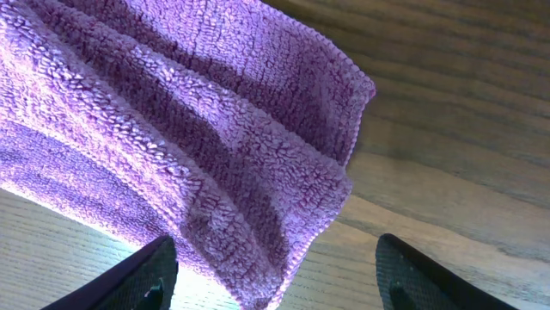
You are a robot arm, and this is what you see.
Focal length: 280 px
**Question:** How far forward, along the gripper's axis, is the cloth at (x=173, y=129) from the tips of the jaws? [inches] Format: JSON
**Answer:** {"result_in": 1.2}

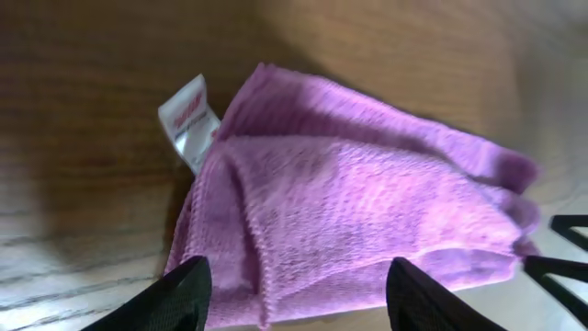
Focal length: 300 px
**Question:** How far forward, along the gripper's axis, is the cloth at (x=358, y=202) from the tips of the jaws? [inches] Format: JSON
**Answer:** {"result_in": 2.6}

